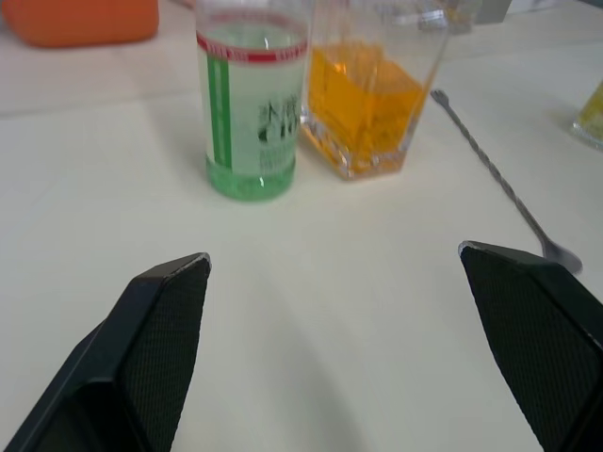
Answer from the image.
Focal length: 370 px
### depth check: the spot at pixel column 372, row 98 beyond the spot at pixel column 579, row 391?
yes

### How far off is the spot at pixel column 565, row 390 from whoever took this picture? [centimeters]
6.3

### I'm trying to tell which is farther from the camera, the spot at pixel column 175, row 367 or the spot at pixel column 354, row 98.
spot at pixel column 354, row 98

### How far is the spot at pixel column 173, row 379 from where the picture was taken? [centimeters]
7.3

